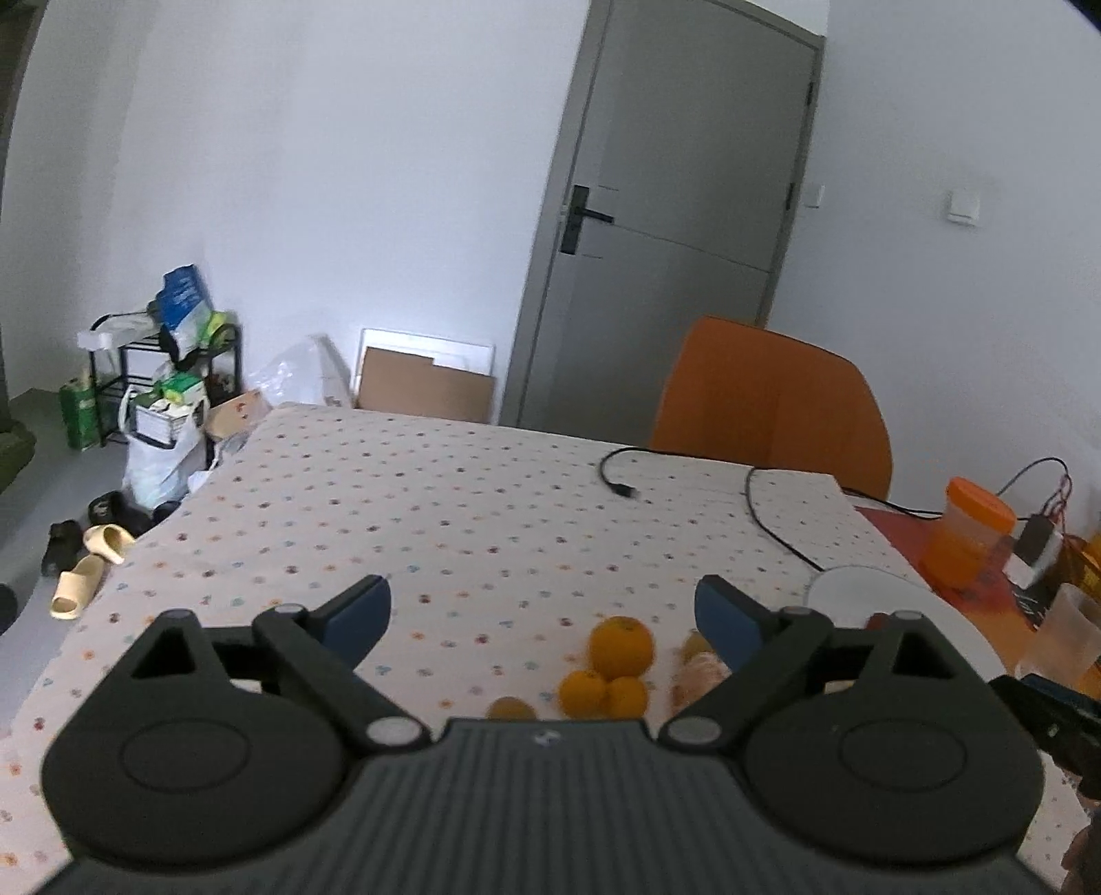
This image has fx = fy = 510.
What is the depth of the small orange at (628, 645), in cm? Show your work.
Actual span: about 3.7 cm
Edge pixels: (588, 651), (653, 642)
Span in pixels = sqrt((653 - 588)^2 + (651 - 642)^2) = 66 px
Distance from the camera = focal length * actual span / span in pixels = 510 * 3.7 / 66 = 28.6 cm
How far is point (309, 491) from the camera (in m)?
0.382
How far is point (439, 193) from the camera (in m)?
1.479
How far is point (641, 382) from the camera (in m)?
1.817
